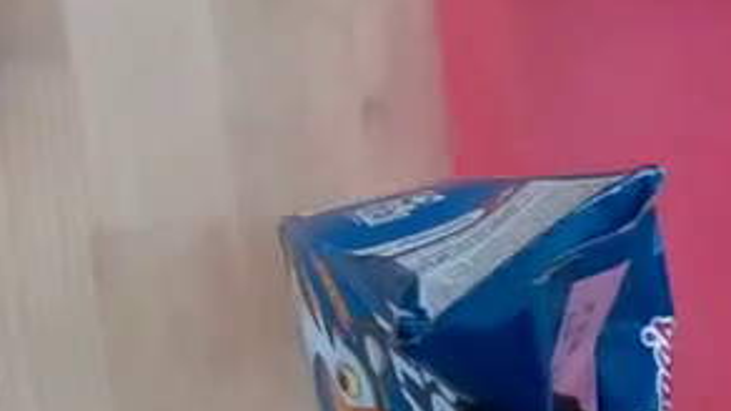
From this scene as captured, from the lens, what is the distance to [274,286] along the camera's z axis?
281mm

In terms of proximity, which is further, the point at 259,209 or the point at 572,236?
the point at 259,209

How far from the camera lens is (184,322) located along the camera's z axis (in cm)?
27.2

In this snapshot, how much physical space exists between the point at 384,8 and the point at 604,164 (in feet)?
0.345

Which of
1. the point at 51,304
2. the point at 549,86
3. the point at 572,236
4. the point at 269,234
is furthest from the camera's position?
the point at 549,86

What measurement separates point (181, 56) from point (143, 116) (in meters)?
0.023

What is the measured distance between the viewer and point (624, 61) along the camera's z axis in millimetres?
325

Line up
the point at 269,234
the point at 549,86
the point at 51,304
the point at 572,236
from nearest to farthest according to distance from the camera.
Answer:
the point at 572,236 → the point at 51,304 → the point at 269,234 → the point at 549,86

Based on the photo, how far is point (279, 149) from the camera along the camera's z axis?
28.4 centimetres

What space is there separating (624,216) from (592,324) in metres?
0.016

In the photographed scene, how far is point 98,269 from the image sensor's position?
266 mm

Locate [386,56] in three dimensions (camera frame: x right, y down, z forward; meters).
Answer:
(0.008, -0.052, 0.297)

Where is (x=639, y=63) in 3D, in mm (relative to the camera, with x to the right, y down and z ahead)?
(111, -57, 327)

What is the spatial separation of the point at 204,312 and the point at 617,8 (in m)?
0.198

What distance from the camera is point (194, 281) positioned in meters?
0.274

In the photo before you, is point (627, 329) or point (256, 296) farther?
point (256, 296)

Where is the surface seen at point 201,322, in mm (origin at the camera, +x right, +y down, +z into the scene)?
(-54, 39, 274)

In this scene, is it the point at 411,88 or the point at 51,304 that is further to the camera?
the point at 411,88

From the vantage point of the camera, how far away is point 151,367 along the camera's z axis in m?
0.268

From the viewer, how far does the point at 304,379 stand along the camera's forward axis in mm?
281

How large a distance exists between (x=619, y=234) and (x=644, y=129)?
0.761ft

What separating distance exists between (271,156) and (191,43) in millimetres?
44

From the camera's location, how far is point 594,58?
0.321 metres
